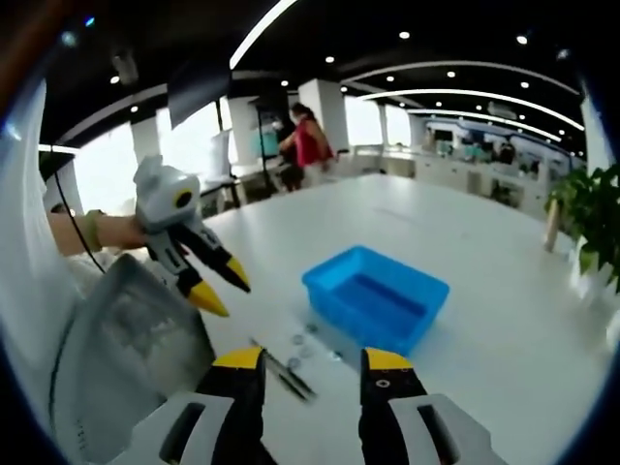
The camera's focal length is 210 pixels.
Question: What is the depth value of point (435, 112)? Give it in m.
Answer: From where the picture was taken, point (435, 112) is about 4.180 metres away.

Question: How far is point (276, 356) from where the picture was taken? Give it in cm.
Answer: The z-distance from the camera to point (276, 356) is 22.4 centimetres.

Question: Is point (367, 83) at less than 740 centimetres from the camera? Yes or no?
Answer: Yes.

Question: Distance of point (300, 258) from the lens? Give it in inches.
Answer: In this image, the depth of point (300, 258) is roughly 16.7 inches.

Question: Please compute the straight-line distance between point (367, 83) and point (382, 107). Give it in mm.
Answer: Measured in 3D, the distance from point (367, 83) to point (382, 107) is 1338 millimetres.

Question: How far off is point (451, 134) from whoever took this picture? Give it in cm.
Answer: The distance between the lens and point (451, 134) is 336.2 centimetres.

